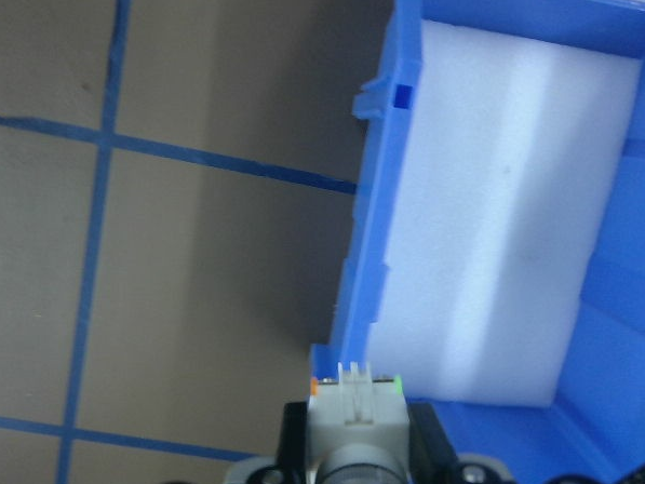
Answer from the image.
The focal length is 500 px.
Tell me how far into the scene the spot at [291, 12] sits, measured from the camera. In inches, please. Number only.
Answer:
13.6
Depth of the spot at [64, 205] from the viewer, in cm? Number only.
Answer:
36.7
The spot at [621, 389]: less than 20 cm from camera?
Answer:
no
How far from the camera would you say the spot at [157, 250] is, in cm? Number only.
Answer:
37.8
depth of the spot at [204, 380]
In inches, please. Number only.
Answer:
16.0
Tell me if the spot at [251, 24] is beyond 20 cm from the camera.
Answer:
yes
